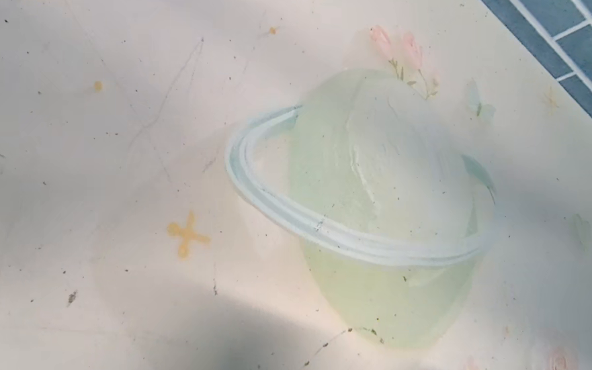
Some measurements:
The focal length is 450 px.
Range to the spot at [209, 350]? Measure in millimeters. 224 mm
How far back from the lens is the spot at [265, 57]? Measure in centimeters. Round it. 29 cm
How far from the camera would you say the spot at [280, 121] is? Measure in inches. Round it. 11 in
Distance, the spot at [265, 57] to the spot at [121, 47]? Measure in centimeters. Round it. 9 cm
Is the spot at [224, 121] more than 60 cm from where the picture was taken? no
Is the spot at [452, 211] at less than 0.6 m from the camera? yes
